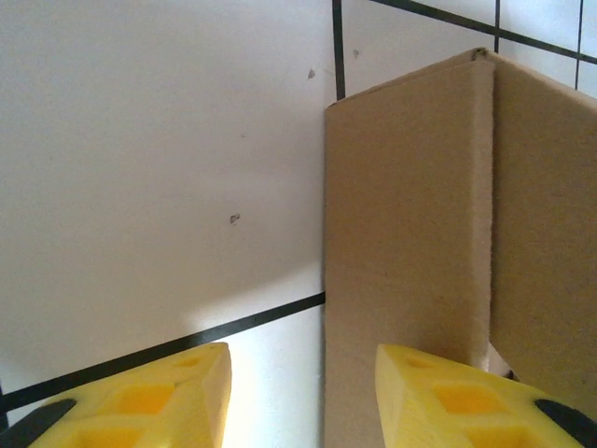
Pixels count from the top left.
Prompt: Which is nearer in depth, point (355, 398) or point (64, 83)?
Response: Point (64, 83).

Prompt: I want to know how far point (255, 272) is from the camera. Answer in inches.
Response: 4 inches.

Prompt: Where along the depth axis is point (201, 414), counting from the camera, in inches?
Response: 3 inches.

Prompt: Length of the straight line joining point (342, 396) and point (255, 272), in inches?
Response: 2 inches.

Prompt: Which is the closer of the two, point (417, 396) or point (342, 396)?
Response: Point (417, 396).

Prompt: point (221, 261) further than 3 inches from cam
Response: Yes.

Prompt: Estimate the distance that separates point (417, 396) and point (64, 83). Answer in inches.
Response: 4 inches.

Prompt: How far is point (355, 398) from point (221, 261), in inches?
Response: 2 inches.

